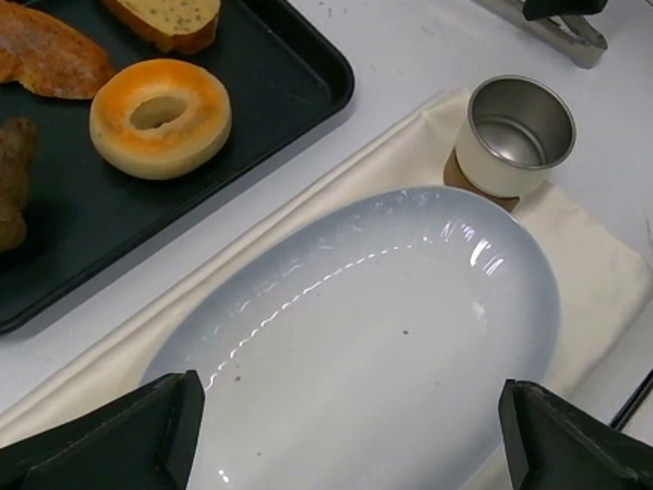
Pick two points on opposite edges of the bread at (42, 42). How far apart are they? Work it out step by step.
True size ≈ 5.6 cm
Endpoints: (28, 91), (51, 15)
Size in pixels = sqrt((51 - 28)^2 + (91 - 15)^2) = 79 px
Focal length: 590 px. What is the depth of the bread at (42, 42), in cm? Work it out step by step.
Depth = focal length * true size / size in pixels = 590 * 5.6 / 79 = 41.8 cm
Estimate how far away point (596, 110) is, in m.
0.53
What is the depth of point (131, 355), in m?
0.36
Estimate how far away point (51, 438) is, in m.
0.10
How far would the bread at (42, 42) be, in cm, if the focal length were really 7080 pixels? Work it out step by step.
Depth = focal length * true size / size in pixels = 7080 * 5.6 / 79 = 501.9 cm
